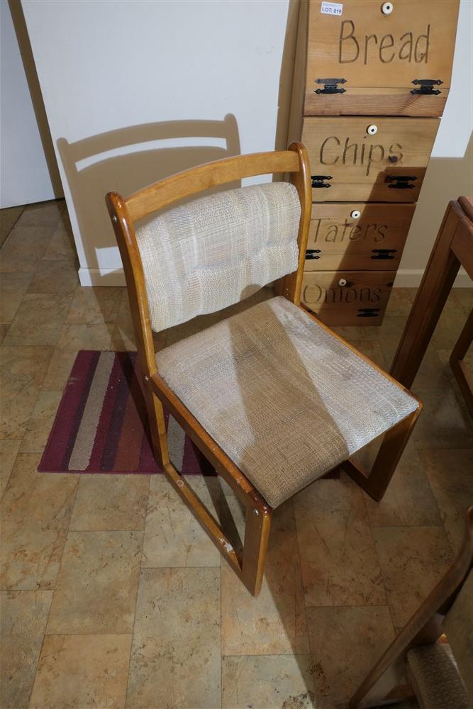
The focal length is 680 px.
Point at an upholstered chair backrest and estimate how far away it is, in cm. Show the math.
Pixel: (218, 250)
Edge pixels: (147, 290), (300, 205)
Size in pixels = √((300 - 147)² + (290 - 205)²) = 175 px
True size ≈ 35.8 cm
Depth = focal length · true size / size in pixels = 680 · 35.8 / 175 = 139.1 cm
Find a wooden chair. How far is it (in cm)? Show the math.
Pixel: (248, 345)
Edge pixels: (188, 171), (259, 590)
Size in pixels = √((259 - 188)² + (590 - 171)²) = 425 px
True size ≈ 87.5 cm
Depth = focal length · true size / size in pixels = 680 · 87.5 / 425 = 140.0 cm
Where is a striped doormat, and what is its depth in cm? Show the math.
Pixel: (111, 422)
Edge pixels: (63, 394), (213, 473)
Size in pixels = √((213 - 63)² + (473 - 394)²) = 170 px
True size ≈ 46.7 cm
Depth = focal length · true size / size in pixels = 680 · 46.7 / 170 = 186.8 cm
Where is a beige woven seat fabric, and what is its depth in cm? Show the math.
Pixel: (281, 395)
Edge pixels: (158, 352), (384, 431)
Size in pixels = √((384 - 158)² + (431 - 352)²) = 239 px
True size ≈ 49.7 cm
Depth = focal length · true size / size in pixels = 680 · 49.7 / 239 = 141.4 cm
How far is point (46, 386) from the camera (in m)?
1.975
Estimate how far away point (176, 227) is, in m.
1.306
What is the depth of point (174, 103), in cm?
193.1
